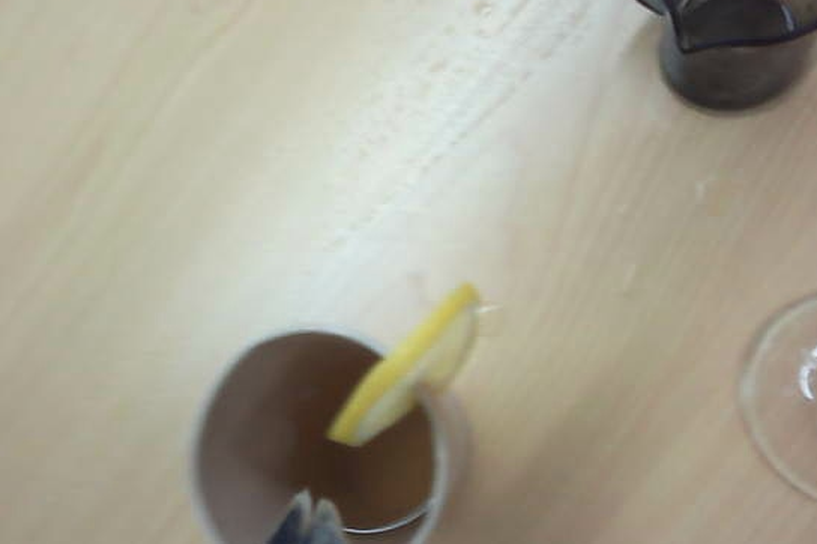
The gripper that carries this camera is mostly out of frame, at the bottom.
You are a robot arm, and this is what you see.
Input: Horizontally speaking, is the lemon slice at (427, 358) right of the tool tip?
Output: yes
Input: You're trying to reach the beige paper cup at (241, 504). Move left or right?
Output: left
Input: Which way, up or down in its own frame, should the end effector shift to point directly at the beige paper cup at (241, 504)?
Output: down
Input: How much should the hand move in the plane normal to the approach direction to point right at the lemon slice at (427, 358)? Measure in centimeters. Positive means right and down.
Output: (2.2, 2.2)
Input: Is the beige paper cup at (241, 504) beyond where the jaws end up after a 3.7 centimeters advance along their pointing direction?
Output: yes
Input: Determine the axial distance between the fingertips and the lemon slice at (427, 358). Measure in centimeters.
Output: 7.2
